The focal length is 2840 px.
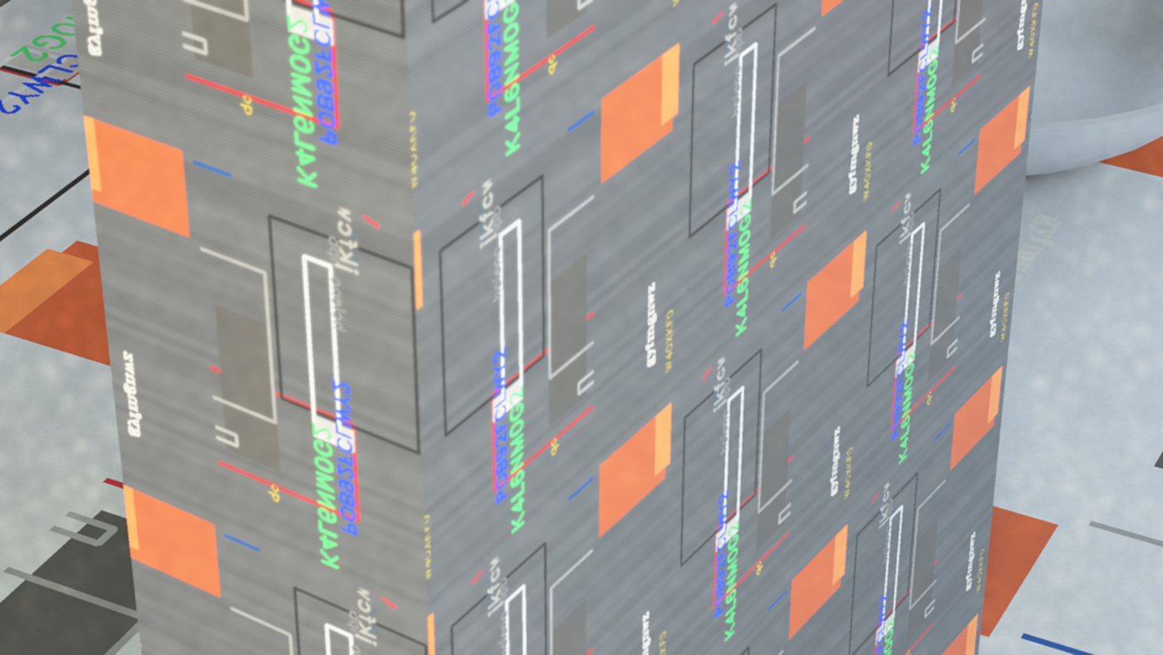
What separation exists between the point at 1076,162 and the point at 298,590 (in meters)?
0.392

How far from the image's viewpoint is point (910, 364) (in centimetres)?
50.6

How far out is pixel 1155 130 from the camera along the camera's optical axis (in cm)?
73.9

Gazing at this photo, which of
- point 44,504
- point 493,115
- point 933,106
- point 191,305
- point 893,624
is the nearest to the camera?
point 493,115

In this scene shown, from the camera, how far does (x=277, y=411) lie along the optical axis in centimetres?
38.3

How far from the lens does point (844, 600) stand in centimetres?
51.4

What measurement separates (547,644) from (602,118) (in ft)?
0.272

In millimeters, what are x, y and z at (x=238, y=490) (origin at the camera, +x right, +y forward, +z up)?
(-48, 396, -23)

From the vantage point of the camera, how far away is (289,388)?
0.380m

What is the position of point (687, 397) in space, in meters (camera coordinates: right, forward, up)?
(0.016, 0.433, -0.011)

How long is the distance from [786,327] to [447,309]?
0.104 metres

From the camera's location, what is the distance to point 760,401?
45.6cm

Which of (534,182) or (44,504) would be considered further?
(44,504)

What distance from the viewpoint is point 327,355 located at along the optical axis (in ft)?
1.221

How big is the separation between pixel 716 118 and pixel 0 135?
0.423m

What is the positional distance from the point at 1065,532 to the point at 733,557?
0.636 feet

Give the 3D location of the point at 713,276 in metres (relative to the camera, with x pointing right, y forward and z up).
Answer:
(0.020, 0.427, 0.008)

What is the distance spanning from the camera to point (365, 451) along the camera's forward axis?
0.377 metres

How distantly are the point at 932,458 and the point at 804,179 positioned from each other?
10.2 centimetres

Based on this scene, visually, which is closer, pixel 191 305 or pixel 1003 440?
pixel 191 305

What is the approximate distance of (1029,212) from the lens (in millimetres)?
758

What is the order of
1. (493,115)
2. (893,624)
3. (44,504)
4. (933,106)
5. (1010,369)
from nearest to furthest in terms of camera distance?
(493,115) < (933,106) < (893,624) < (44,504) < (1010,369)
